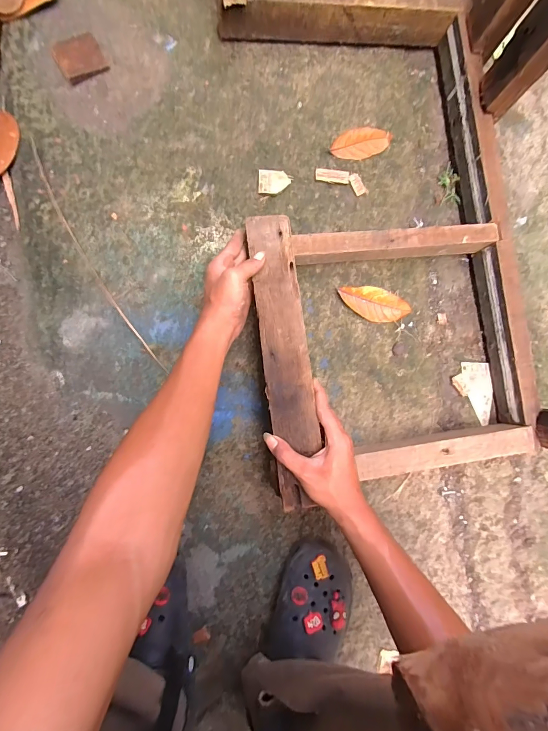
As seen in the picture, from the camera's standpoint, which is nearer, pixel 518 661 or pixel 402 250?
pixel 518 661

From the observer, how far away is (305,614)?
1.465 ft

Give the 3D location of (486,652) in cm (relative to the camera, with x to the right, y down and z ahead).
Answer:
(7.6, 10.2, 12.3)

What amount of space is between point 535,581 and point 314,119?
83.3 cm

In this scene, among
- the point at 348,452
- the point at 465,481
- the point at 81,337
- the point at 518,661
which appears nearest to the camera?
the point at 518,661

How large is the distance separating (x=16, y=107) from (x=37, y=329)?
332mm

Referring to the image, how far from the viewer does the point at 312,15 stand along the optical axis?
0.537 m

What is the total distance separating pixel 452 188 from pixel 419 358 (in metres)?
0.312

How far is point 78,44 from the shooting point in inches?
20.83

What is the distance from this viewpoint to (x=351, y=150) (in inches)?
22.59

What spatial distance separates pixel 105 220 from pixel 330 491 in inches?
19.44

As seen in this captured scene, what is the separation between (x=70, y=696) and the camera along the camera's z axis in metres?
0.172

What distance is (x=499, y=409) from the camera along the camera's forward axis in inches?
22.34

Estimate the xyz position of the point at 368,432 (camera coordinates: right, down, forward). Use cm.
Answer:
(14.9, 10.6, 54.8)

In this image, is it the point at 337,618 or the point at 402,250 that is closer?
the point at 337,618

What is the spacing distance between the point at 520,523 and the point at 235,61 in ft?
2.905

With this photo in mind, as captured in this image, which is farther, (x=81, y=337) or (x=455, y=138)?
(x=455, y=138)

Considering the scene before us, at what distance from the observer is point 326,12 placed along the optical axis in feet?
1.759

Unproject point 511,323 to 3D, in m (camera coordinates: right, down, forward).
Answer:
(0.364, -0.065, 0.531)

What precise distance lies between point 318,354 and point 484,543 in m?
0.403

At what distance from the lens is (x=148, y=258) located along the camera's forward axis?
0.520m

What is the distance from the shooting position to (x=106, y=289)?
0.502m

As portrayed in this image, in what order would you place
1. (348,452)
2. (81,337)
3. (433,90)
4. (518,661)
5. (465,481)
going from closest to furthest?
(518,661) → (348,452) → (81,337) → (465,481) → (433,90)
